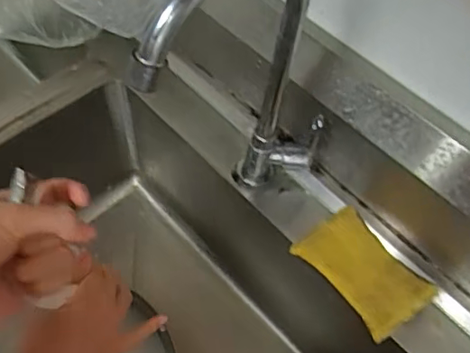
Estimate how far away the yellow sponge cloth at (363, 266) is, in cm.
51.1
